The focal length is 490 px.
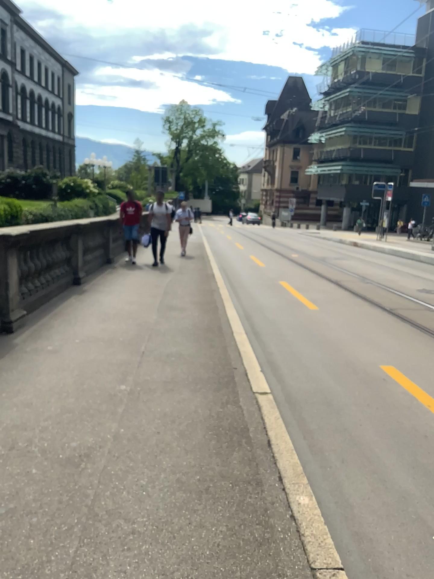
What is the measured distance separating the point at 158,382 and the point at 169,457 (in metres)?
1.31

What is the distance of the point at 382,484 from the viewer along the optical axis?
2984 millimetres

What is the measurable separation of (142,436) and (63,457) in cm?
53

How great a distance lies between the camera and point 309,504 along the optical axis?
259 cm

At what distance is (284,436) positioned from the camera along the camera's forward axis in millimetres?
3387

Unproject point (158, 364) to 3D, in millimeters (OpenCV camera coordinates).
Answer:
(-563, 787, 4730)

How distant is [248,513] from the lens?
2465mm

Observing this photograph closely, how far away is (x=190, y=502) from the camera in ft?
8.28

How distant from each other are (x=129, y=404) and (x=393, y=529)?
6.57 ft

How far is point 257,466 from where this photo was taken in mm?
2951

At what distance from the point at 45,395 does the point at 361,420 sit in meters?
2.50

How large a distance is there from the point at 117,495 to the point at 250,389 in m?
1.86

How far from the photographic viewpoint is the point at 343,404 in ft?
14.0

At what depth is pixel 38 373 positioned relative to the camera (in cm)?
424

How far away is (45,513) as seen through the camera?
92.7 inches

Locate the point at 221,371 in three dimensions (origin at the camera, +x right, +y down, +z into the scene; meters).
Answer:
(0.05, 0.85, 4.70)

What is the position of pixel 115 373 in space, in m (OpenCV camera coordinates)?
(-0.91, 0.81, 4.39)
